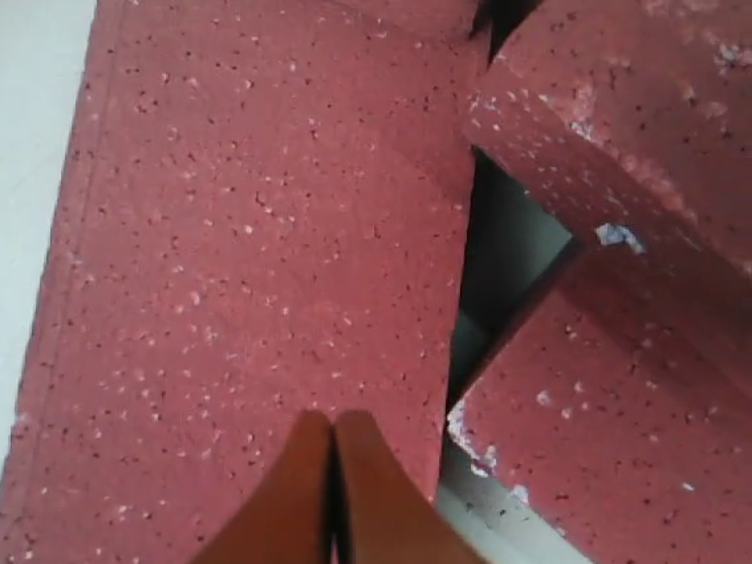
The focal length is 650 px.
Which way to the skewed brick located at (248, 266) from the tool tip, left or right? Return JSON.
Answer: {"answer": "left"}
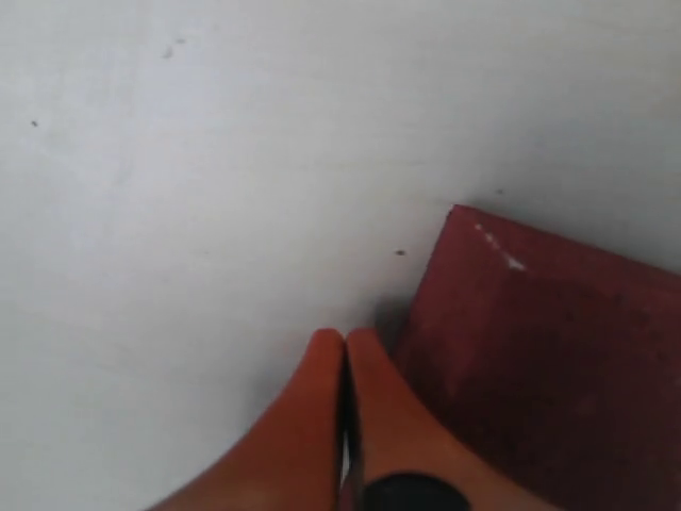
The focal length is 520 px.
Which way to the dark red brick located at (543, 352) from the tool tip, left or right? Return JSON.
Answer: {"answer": "right"}
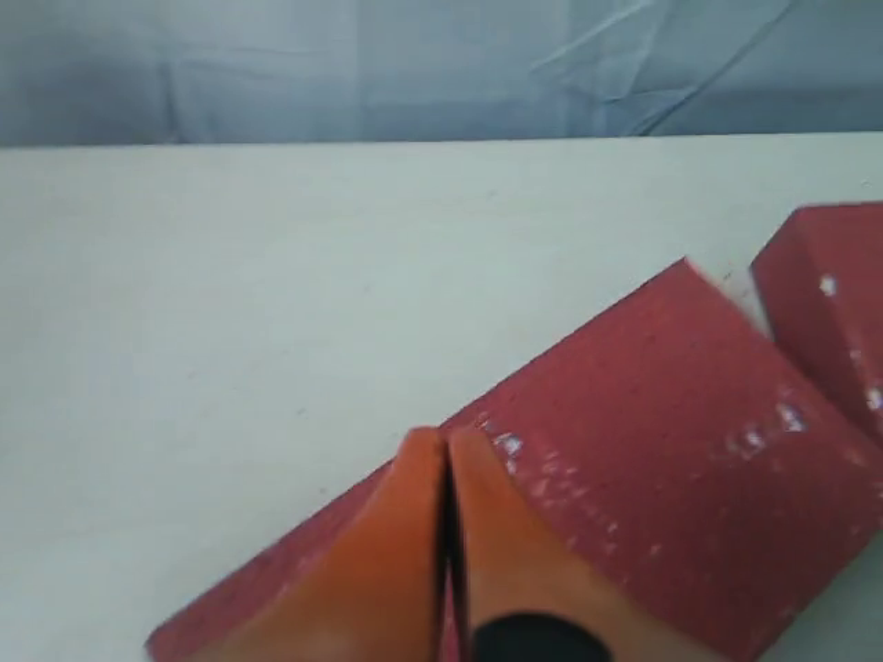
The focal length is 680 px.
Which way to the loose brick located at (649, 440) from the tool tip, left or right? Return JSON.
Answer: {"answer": "right"}
